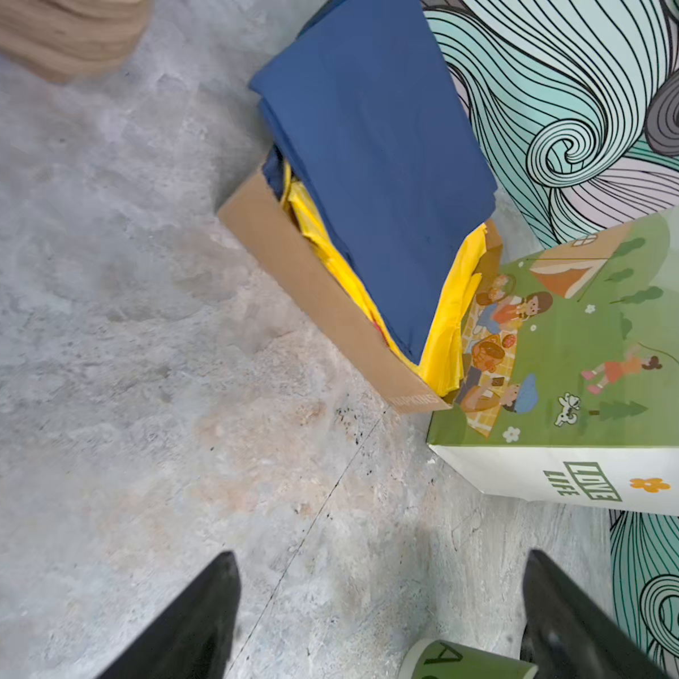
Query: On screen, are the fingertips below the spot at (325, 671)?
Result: no
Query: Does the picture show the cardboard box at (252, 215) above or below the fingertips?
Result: above
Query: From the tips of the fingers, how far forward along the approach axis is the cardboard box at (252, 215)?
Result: about 17.7 centimeters
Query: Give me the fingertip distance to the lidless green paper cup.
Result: about 25.4 centimeters
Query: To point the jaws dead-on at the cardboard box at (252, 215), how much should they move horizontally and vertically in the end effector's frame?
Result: left by 7.5 centimeters / up by 5.2 centimeters
